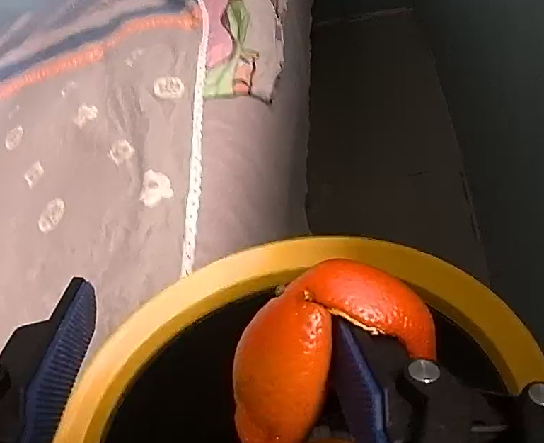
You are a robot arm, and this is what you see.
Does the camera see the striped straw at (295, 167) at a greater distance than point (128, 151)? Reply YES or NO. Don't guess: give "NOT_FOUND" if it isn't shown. NOT_FOUND
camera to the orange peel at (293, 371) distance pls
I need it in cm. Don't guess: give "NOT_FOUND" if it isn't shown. The camera is 10.7 cm from the orange peel at (293, 371).
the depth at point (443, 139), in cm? 103.8 cm, roughly.
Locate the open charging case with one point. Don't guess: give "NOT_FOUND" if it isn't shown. NOT_FOUND
